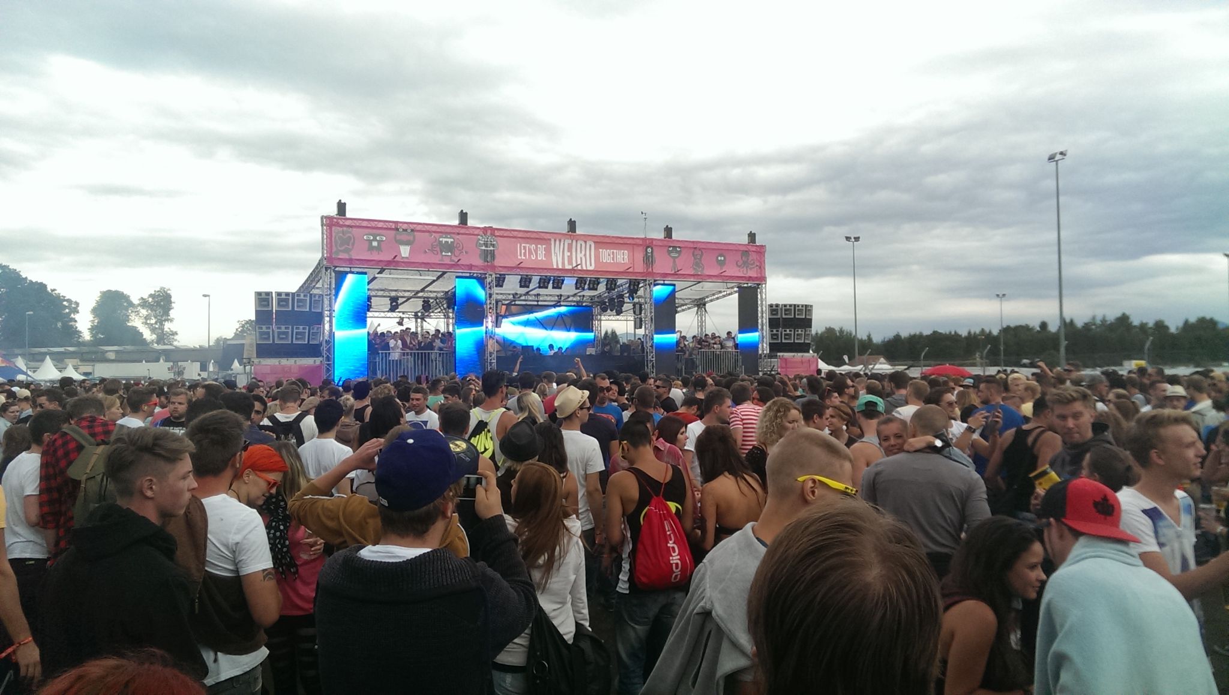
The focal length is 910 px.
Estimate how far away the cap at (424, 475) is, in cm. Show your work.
Endpoints: (375, 473), (463, 473)
Physical size ≈ 21.3 cm
Size in pixels = 463 - 375 = 88 px
Depth = focal length · physical size / size in pixels = 910 · 21.3 / 88 = 220.3 cm
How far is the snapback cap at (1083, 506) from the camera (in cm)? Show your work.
Endpoints: (1042, 499), (1139, 540)
Physical size ≈ 27.3 cm
Size in pixels = √((1139 - 1042)² + (540 - 499)²) = 105 px
Depth = focal length · physical size / size in pixels = 910 · 27.3 / 105 = 236.6 cm
